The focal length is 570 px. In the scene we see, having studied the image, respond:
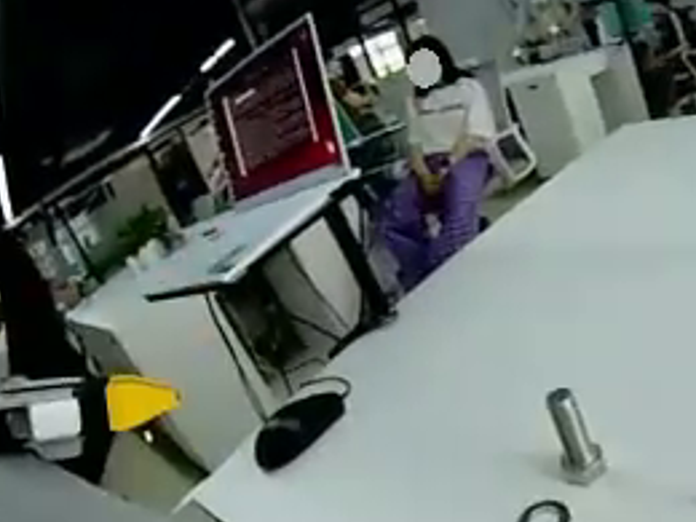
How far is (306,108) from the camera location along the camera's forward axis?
833 millimetres

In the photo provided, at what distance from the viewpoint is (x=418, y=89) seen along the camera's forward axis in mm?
2819

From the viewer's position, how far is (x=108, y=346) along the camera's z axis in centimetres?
245.6

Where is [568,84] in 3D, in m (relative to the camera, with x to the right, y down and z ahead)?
(1.393, -1.231, 3.448)

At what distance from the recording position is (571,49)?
461.3 cm

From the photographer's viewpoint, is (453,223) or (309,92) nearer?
(309,92)

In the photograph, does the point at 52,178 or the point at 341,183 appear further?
the point at 52,178

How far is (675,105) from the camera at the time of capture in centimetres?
388.2

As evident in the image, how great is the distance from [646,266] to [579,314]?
0.354 feet

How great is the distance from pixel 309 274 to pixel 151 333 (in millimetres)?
793

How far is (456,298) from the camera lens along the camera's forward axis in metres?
0.71

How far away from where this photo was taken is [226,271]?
0.70m

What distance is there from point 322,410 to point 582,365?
10.61 inches

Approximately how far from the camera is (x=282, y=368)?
2.70 meters

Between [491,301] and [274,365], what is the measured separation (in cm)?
214.8

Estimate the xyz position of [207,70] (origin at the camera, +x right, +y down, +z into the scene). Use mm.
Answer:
(-1510, -1968, 5498)

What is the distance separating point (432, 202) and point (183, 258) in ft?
5.27

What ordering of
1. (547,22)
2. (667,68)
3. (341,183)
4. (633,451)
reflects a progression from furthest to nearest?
(547,22), (667,68), (341,183), (633,451)

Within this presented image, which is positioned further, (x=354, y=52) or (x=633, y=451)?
(x=354, y=52)

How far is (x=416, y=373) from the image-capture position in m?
0.59

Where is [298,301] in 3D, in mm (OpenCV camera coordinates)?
(-242, 189, 2748)

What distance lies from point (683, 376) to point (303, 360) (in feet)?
7.94

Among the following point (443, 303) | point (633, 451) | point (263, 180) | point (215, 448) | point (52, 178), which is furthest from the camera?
point (52, 178)
